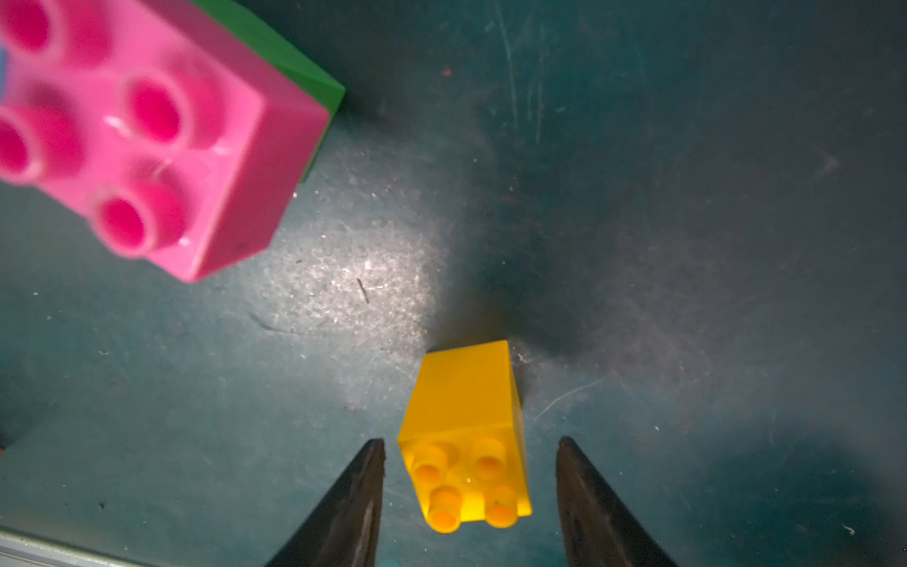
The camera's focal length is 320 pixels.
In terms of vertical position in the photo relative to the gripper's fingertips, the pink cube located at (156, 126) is further up.
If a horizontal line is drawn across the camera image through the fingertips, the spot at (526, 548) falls below it.
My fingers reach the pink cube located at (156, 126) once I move 1.7 inches left, 3.4 inches up and 0.6 inches back.
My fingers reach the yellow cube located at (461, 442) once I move 0.0 inches left, 0.7 inches up and 0.3 inches back.
